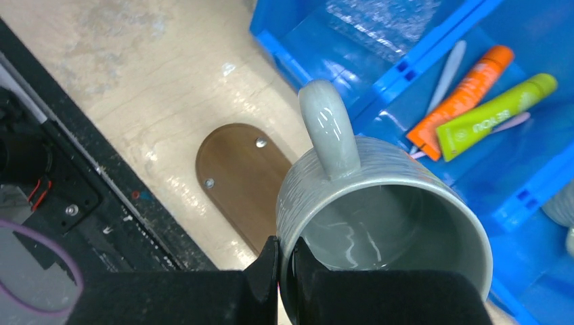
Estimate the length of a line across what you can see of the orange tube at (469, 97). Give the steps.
Physical span ≈ 15.1 cm
Edges: (420, 149), (513, 53)
Span in pixels = sqrt((513 - 420)^2 + (149 - 53)^2) = 134 px
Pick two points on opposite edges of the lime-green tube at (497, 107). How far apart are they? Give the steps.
Physical span ≈ 14.9 cm
Edges: (441, 145), (548, 74)
Span in pixels = sqrt((548 - 441)^2 + (145 - 74)^2) = 128 px
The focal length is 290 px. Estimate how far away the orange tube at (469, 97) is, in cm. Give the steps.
Distance from the camera = focal length * physical span / span in pixels = 290 * 15.1 / 134 = 32.7 cm
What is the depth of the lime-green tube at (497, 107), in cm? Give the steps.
Distance from the camera = focal length * physical span / span in pixels = 290 * 14.9 / 128 = 33.8 cm
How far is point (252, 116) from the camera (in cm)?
37.5
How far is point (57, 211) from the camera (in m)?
0.37
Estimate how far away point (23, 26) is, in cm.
38.9
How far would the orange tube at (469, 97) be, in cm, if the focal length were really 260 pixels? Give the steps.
Distance from the camera = focal length * physical span / span in pixels = 260 * 15.1 / 134 = 29.3 cm
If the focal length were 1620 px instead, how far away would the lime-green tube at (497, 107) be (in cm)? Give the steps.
Distance from the camera = focal length * physical span / span in pixels = 1620 * 14.9 / 128 = 188.6 cm
